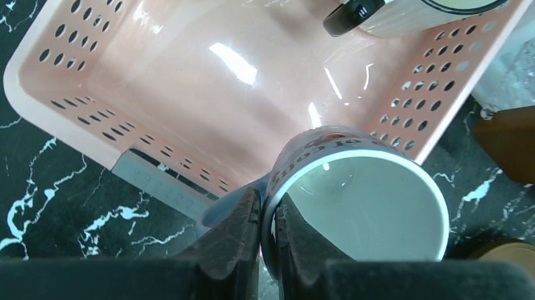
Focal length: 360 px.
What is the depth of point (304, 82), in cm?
27.1
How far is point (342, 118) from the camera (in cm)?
28.0
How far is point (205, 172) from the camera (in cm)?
25.2
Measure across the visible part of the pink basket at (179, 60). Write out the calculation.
Real size ≈ 25.0 cm
Edge pixels: (5, 75), (479, 75)
Size in the image = 479 - 5 = 474 px
